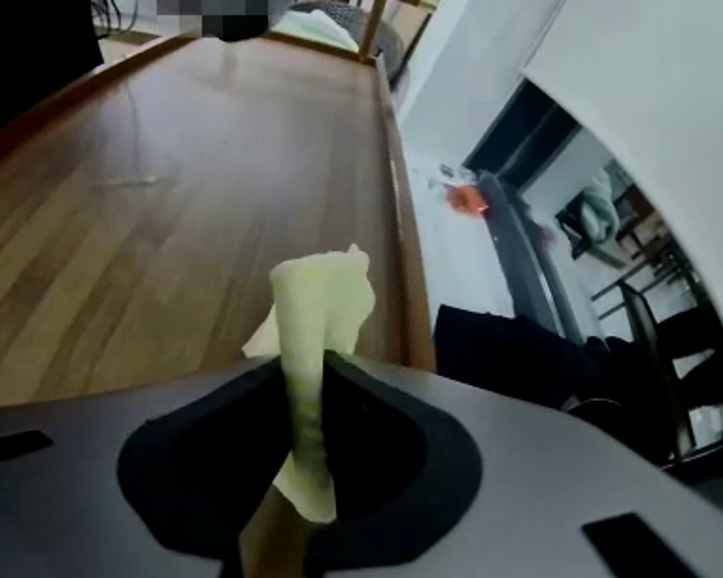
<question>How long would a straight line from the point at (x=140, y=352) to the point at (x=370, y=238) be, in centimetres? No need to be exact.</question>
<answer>My estimate is 14cm.</answer>
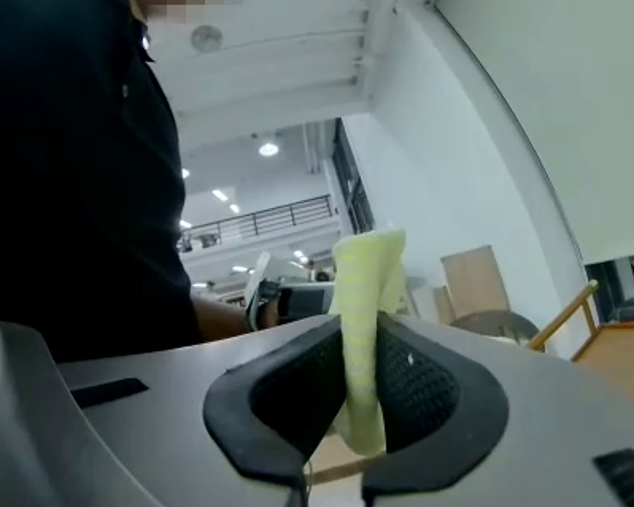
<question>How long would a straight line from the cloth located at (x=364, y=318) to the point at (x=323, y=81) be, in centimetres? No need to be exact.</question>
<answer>My estimate is 247cm.</answer>
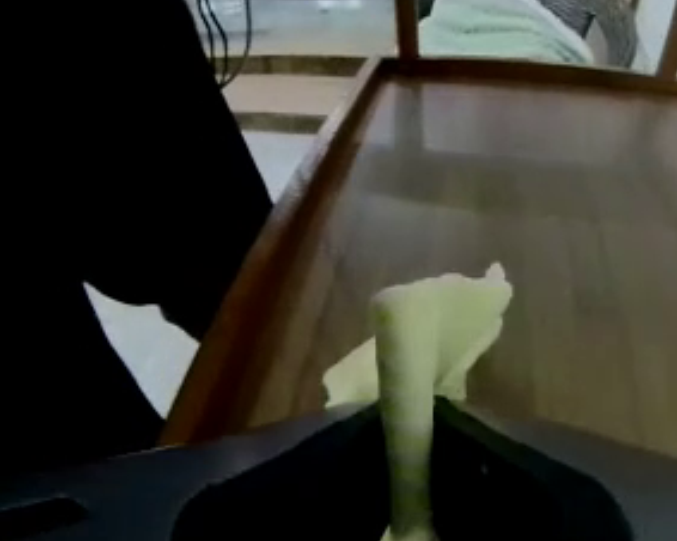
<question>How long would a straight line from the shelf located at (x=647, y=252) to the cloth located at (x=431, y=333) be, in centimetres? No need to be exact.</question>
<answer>My estimate is 12cm.</answer>
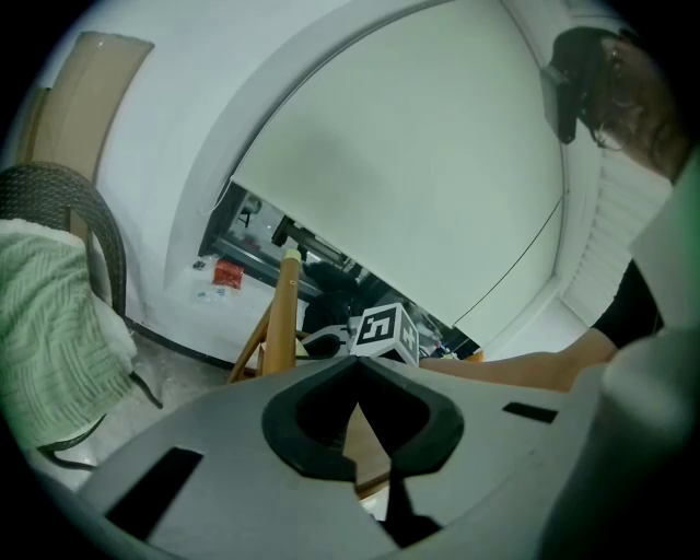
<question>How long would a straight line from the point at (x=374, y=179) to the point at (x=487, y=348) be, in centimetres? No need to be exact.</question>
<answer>My estimate is 307cm.</answer>
